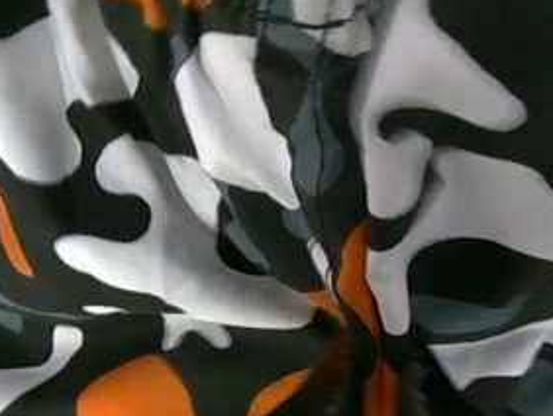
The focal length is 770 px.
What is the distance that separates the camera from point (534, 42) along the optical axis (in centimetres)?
13.3

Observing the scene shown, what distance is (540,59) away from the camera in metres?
0.134

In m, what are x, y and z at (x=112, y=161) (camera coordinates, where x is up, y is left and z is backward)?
(0.010, 0.035, -0.183)

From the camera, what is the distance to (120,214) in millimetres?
182

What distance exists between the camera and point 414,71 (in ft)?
0.449

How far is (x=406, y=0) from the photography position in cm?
13.4

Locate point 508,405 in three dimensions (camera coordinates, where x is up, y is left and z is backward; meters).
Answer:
(-0.040, -0.048, -0.151)

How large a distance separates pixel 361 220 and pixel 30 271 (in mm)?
85

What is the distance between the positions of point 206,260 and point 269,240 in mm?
19

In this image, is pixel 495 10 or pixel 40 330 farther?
pixel 40 330

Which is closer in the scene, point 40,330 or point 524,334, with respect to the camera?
point 524,334

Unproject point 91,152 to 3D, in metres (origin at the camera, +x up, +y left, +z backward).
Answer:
(0.012, 0.040, -0.183)

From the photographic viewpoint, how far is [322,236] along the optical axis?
146 mm

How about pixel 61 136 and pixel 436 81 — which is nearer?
pixel 436 81

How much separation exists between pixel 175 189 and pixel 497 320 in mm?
77

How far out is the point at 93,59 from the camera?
177mm

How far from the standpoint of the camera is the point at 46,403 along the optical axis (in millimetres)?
197

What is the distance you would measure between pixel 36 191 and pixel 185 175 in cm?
3.4

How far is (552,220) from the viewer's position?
0.459ft

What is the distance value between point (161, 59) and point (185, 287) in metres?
0.048

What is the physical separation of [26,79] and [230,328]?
69 mm
